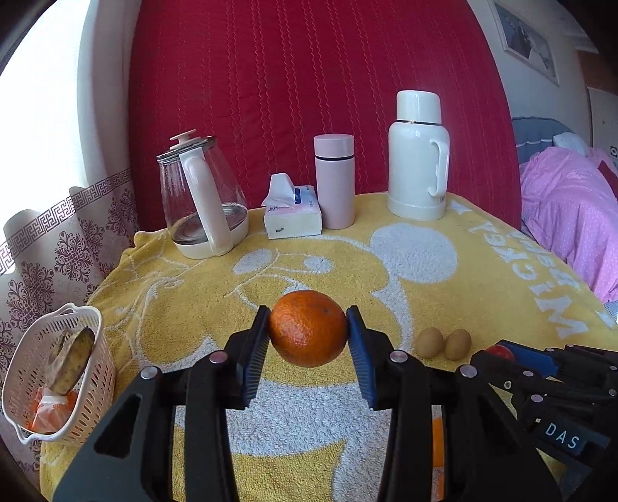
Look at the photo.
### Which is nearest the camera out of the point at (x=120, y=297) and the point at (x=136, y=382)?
The point at (x=136, y=382).

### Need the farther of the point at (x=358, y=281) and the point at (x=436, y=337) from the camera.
I'd go with the point at (x=358, y=281).

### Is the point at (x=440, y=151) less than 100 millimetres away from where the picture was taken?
No

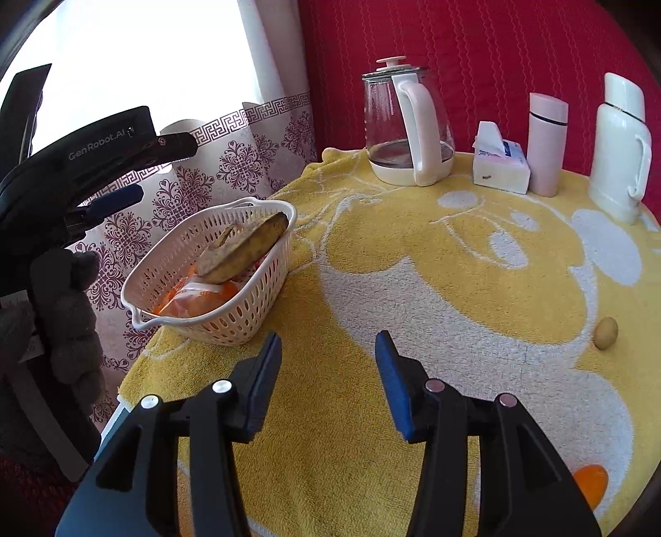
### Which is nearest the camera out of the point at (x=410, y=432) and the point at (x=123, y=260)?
The point at (x=410, y=432).

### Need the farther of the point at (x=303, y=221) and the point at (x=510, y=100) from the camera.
I'd go with the point at (x=510, y=100).

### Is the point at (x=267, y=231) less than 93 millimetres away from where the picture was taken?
No

